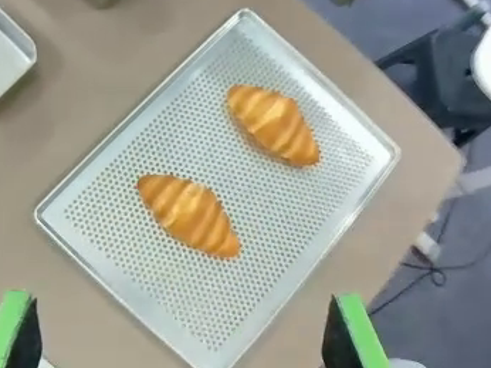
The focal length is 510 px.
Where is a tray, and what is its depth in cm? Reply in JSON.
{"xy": [327, 230], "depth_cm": 65.5}
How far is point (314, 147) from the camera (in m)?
0.65
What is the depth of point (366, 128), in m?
0.70
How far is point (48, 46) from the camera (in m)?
0.66
